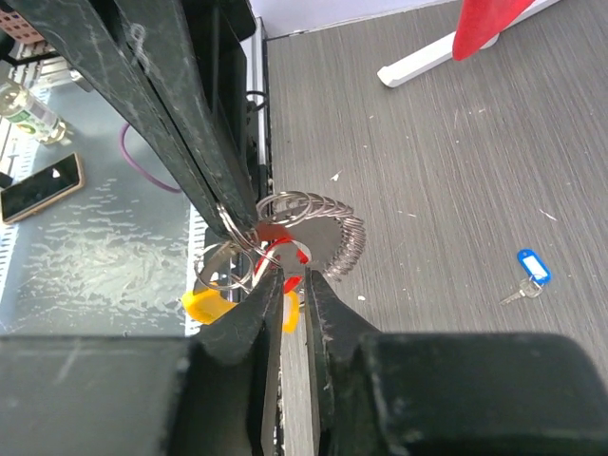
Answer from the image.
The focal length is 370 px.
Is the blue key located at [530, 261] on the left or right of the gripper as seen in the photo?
right
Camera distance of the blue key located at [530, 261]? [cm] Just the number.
46.9
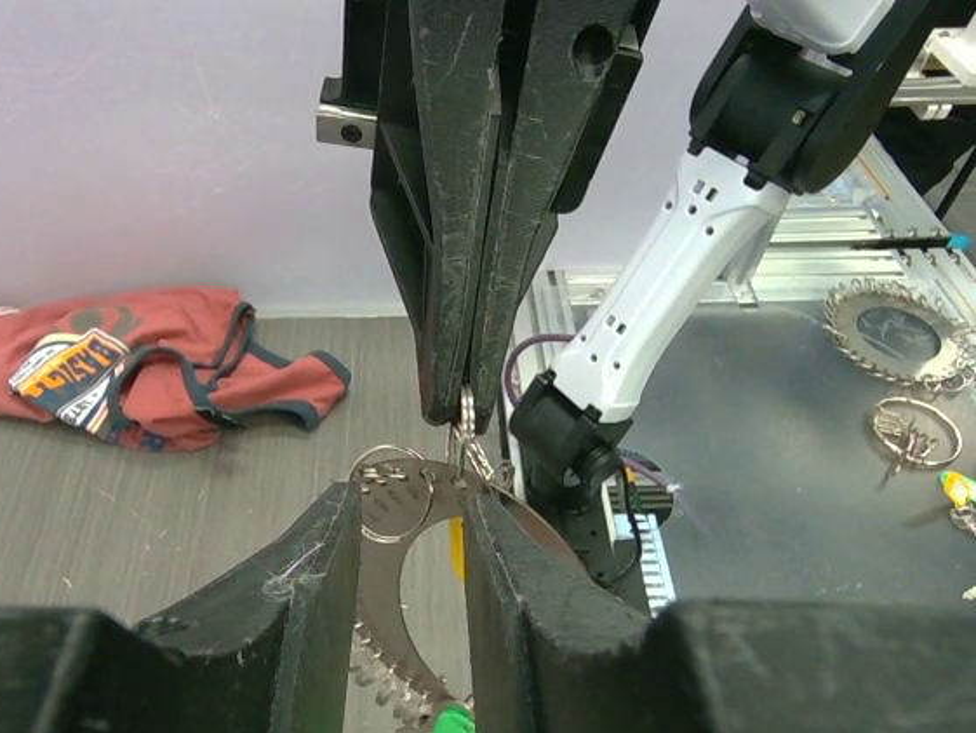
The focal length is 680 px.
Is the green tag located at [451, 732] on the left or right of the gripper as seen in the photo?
right
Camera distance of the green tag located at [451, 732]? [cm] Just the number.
22.8
